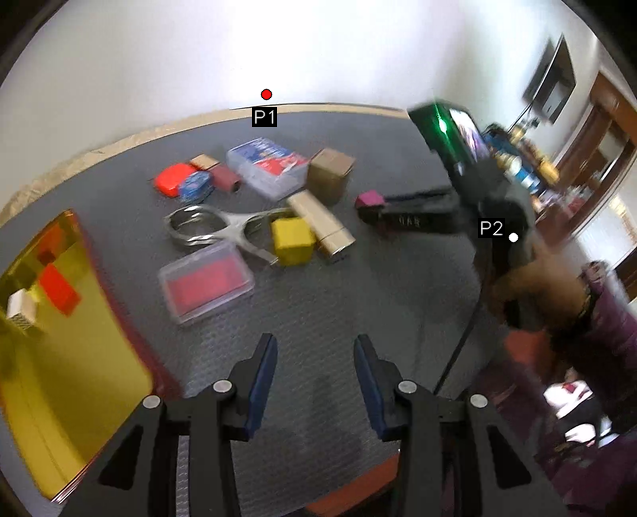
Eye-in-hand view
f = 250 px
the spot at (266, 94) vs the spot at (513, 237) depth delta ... 276 mm.
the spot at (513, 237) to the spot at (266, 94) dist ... 522 mm.
